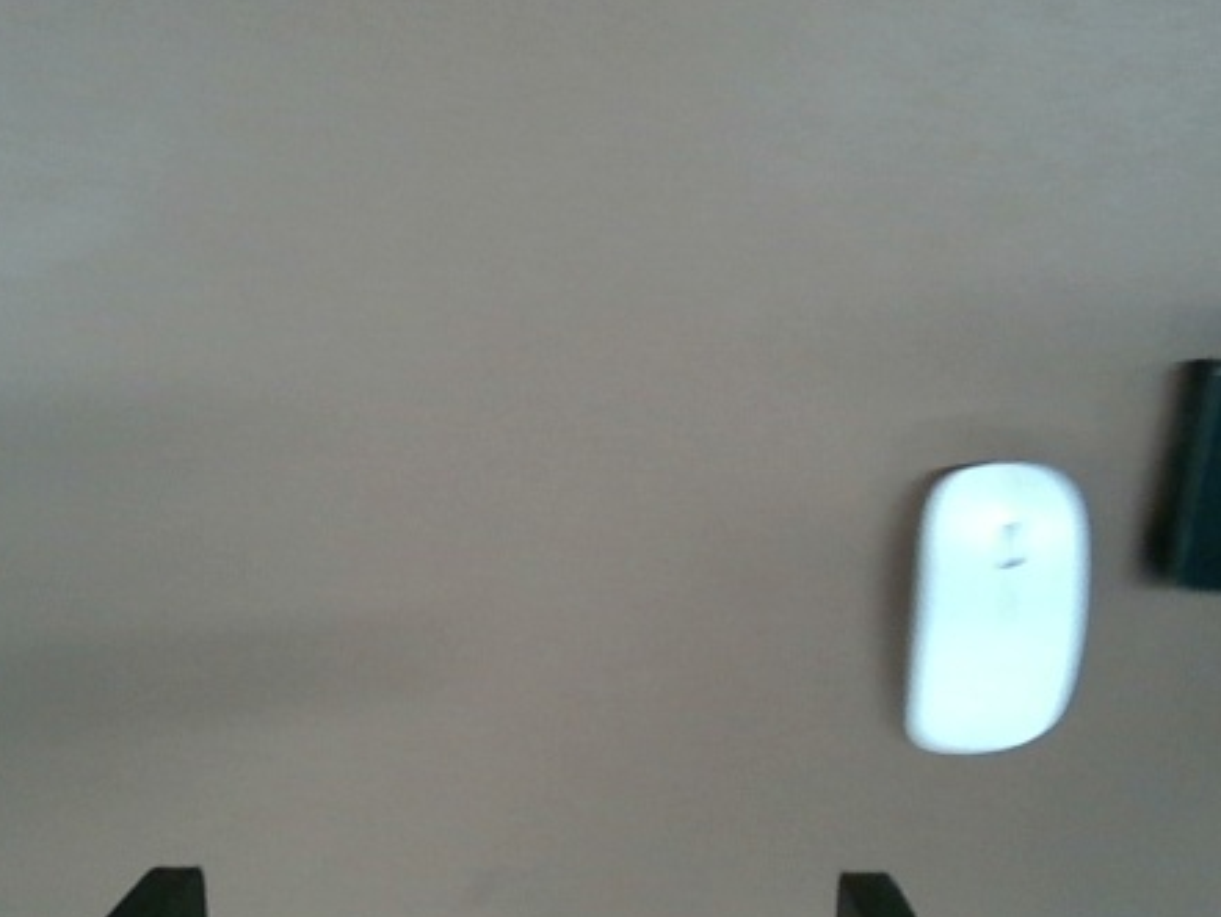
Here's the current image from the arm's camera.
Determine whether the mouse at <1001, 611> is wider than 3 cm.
Yes
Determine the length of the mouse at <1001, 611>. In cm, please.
11.1 cm
